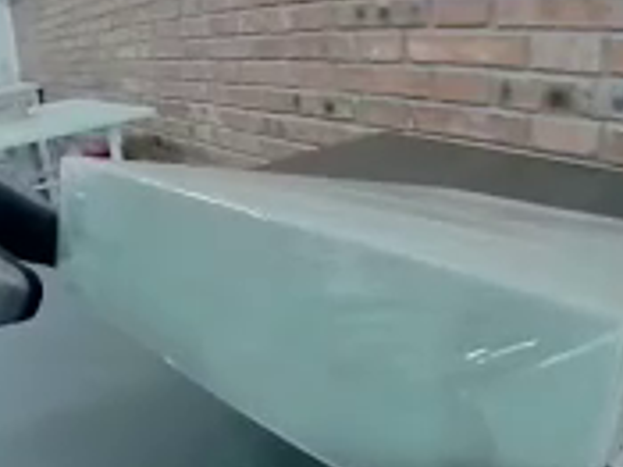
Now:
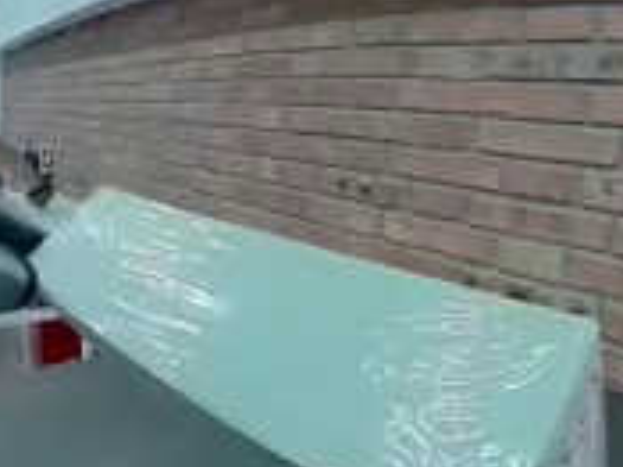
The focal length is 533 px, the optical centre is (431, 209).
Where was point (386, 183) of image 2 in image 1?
[404, 1]
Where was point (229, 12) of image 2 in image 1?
out of view
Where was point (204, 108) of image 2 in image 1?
out of view
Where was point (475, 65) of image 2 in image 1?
out of view
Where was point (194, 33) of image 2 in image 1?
out of view
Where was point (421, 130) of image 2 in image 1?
out of view
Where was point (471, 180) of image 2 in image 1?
out of view
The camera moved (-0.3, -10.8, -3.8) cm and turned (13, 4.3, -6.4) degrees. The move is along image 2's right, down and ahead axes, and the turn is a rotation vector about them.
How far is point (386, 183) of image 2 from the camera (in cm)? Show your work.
Match in image 1: (404, 1)
Lens distortion: too large to triangulate
Estimated depth ≈ 96.5 cm
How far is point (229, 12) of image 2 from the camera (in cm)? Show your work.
Match in image 1: out of view, so can't triangulate
Estimated depth ≈ 125.9 cm
